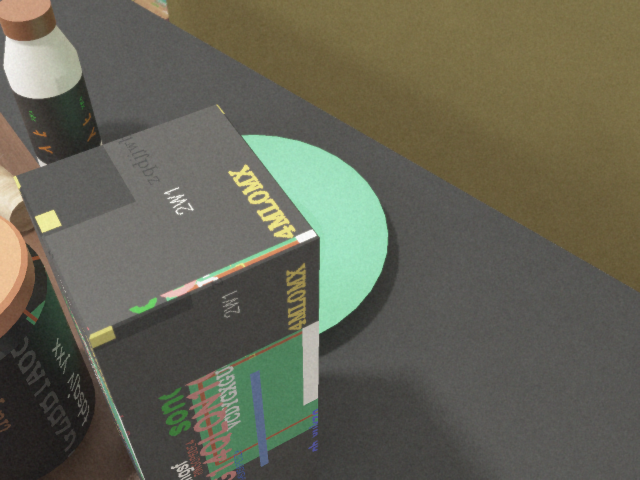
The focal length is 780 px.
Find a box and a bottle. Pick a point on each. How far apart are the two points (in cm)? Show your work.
Box: pixel (189, 298), depth ≈ 22.9 cm
Bottle: pixel (47, 81), depth ≈ 45.8 cm
Offset across the image ≈ 16.5 cm
Depth offset = 45.8 − 22.9 = 22.9 cm
Straight-line distance = √(offset across the image² + depth offset²) = √(16.5² + 22.9²) = 28.2 cm
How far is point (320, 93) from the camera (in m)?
0.879
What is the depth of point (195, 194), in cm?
25.3
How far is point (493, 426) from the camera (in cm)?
40.8
